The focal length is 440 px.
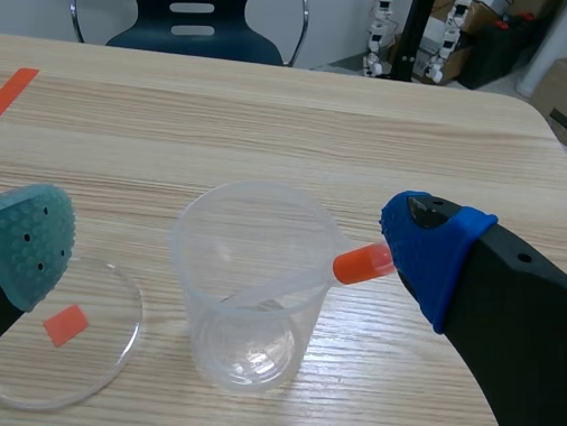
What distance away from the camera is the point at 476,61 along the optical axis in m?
1.972

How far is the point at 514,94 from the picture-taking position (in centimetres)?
204.2

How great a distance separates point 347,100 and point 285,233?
266 mm

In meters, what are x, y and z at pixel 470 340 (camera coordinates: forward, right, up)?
(0.093, 0.039, -0.027)

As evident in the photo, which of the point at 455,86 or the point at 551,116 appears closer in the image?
the point at 551,116

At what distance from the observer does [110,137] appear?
0.371 meters

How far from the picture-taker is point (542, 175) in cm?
40.8

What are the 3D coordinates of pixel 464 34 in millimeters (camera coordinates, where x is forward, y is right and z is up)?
(1915, 799, 790)

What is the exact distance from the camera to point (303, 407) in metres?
0.244

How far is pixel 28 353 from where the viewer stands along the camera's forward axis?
0.793 feet

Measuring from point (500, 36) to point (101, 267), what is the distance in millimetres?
2061

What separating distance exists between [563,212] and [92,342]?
1.238 ft

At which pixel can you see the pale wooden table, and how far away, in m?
(241, 119), 0.411 m

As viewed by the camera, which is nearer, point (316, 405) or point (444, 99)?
point (316, 405)

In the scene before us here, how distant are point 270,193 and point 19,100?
30.7 centimetres

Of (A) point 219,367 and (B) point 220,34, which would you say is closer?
(A) point 219,367

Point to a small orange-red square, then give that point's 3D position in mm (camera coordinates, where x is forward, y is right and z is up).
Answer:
[66, 321], at (257, -128, -64)

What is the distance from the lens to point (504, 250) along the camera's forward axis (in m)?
0.084

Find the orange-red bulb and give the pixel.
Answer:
[362, 264]

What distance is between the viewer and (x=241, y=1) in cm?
106.3

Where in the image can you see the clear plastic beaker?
[248,298]
